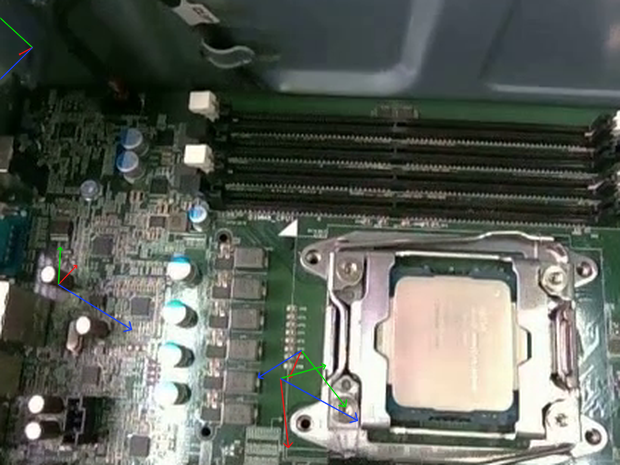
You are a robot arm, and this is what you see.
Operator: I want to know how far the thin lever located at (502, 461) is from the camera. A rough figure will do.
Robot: 0.18 m
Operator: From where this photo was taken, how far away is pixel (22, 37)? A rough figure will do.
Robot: 0.18 m
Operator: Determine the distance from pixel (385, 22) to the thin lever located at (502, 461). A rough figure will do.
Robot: 0.14 m
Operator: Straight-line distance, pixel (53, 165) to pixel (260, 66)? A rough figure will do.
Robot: 0.08 m
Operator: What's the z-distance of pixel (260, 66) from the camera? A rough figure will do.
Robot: 0.21 m
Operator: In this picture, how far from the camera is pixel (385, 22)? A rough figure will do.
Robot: 0.19 m
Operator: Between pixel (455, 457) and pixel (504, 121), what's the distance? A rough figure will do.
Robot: 0.12 m
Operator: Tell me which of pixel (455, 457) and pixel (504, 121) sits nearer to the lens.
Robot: Pixel (455, 457)
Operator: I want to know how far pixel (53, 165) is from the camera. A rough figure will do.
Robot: 0.22 m
